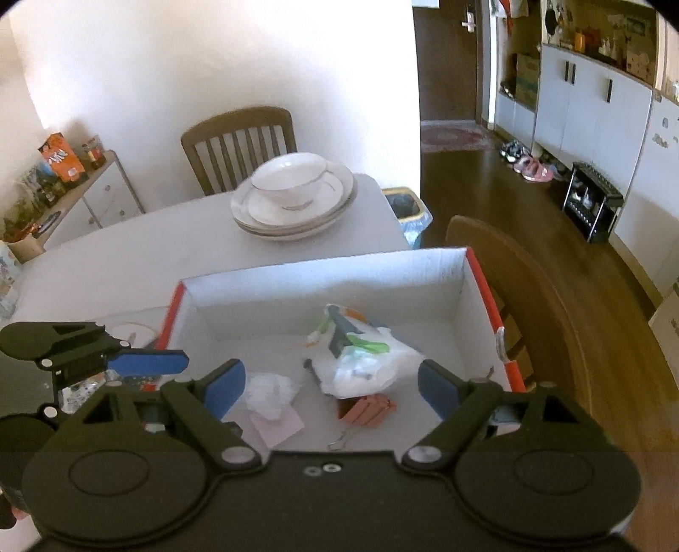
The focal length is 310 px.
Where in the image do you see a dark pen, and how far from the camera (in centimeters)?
(312, 371), 30.2 centimeters

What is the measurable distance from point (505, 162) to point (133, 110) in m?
2.372

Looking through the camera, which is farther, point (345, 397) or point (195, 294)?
point (195, 294)

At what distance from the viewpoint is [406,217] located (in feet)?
4.284

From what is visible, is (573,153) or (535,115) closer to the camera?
(573,153)

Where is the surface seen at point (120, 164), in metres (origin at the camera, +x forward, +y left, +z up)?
(1.098, 0.946, 0.564)

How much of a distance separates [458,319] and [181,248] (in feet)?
1.505

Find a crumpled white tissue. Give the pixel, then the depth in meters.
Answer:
[270, 392], 0.276 meters

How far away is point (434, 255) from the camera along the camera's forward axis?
26.9cm

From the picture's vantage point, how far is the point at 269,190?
0.421 meters

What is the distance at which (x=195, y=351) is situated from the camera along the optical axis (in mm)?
301

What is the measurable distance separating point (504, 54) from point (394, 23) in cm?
189.0

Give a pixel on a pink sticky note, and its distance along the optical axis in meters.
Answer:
[279,424], 0.279 meters

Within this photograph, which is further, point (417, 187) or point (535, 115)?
point (535, 115)

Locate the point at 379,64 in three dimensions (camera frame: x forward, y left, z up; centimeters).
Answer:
(93.4, -17.2, 82.6)

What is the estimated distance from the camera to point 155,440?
0.056 m

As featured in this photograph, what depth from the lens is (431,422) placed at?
0.270 meters

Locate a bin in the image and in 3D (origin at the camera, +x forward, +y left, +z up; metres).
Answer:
(407, 212), at (1.314, -0.324, 0.339)

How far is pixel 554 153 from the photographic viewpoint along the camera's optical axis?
5.476 ft

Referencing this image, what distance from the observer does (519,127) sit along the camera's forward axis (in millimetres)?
1998

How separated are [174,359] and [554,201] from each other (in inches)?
86.61
